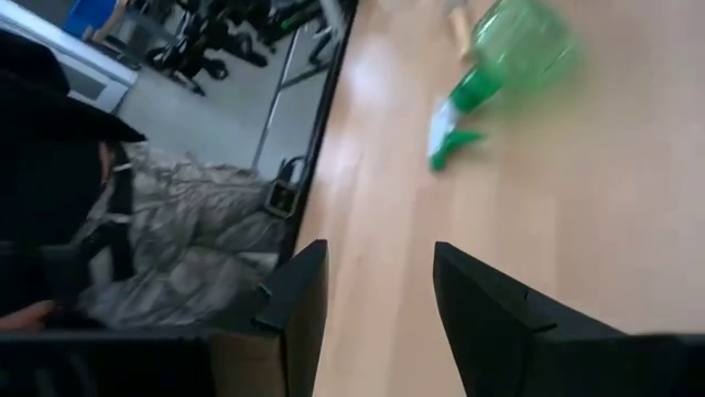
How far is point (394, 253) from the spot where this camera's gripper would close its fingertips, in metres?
0.29

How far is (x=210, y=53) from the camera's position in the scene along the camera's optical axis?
681 millimetres

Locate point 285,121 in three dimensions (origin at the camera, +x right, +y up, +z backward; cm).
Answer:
(-42.5, 49.5, -234.9)

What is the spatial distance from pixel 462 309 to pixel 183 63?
72.7cm

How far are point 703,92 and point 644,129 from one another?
4.2 cm

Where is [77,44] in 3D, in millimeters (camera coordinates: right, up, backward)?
(-2921, 1632, -3788)

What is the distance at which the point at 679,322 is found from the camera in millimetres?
227

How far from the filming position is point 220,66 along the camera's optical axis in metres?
0.71

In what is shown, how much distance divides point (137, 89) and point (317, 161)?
4.61 m

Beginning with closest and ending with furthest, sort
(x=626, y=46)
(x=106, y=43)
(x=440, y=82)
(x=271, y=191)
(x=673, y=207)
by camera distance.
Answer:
(x=673, y=207), (x=626, y=46), (x=440, y=82), (x=271, y=191), (x=106, y=43)

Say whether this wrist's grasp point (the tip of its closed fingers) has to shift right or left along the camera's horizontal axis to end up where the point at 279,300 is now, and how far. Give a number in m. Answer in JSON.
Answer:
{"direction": "left", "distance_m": 0.024}

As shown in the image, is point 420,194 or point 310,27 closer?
point 420,194

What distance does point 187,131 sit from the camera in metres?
3.67

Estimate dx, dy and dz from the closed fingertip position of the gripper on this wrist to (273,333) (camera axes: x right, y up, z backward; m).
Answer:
(-0.023, -0.004, 0.052)

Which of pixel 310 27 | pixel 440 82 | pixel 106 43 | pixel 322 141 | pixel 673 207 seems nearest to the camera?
pixel 673 207

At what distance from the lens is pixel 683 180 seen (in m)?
0.25

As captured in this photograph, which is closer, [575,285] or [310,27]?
[575,285]

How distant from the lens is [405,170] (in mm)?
426

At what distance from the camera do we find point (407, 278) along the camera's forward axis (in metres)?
0.37

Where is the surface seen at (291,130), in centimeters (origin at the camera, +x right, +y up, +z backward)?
(-37.4, 42.1, -226.0)

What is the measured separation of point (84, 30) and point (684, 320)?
4269mm

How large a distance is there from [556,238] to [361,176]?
24.5cm

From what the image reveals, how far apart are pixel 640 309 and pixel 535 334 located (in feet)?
0.83

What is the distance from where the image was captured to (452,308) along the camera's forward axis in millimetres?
91

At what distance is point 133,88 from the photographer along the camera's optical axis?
421.7 centimetres

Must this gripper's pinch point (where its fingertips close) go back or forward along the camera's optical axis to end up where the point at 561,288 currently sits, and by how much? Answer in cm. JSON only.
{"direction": "forward", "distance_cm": 16.6}
